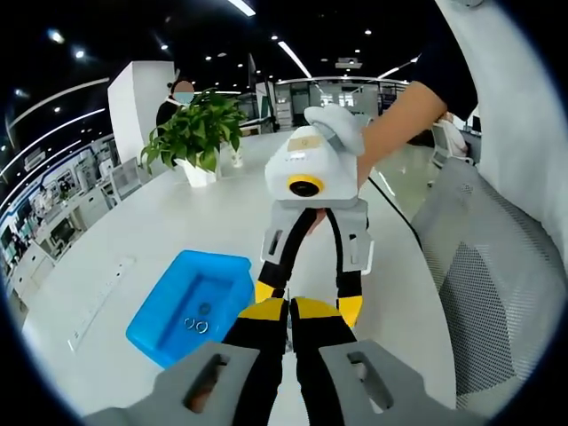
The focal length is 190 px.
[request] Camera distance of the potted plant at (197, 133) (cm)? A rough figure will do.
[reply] 45 cm
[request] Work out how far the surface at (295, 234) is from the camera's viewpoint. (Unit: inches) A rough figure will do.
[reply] 7 in
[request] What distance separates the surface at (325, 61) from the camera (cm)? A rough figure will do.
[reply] 415 cm
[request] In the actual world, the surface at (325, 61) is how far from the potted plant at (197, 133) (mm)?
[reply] 5839 mm
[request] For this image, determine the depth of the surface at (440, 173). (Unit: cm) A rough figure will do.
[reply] 25 cm
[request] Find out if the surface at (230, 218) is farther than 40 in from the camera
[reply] no
